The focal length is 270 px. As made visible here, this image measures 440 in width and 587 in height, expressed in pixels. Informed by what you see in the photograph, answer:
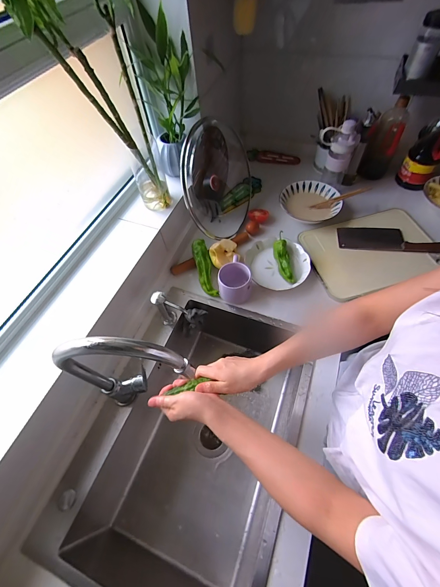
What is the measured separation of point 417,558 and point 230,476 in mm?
570

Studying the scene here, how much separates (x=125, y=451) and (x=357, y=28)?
1.386m

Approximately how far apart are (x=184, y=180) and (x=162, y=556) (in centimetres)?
93.8

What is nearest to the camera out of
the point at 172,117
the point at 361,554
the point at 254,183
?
the point at 361,554

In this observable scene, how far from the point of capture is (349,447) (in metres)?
0.364

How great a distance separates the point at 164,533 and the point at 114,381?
1.386 ft

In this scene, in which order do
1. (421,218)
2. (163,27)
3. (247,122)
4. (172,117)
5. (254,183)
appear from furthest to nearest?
1. (247,122)
2. (254,183)
3. (421,218)
4. (172,117)
5. (163,27)

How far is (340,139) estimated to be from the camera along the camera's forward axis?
0.808 m

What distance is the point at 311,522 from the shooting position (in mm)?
339

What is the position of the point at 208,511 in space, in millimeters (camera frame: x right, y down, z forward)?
(-30, 559, 681)

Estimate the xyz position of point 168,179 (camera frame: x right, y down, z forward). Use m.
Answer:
(-0.165, -0.363, 0.845)

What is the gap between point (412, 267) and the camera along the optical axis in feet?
2.572

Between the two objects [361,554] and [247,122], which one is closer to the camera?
[361,554]

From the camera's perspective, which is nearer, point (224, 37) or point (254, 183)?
point (224, 37)

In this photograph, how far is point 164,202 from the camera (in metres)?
0.769

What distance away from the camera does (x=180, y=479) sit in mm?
715

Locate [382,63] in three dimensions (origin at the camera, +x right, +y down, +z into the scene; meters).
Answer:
(0.497, -0.706, 0.814)

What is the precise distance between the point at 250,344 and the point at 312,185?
0.591 meters

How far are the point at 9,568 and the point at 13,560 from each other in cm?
1.1

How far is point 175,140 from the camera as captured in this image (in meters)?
0.791

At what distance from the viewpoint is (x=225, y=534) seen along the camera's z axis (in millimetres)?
655

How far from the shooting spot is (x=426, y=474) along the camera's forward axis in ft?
0.756

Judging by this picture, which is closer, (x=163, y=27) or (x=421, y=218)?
(x=163, y=27)
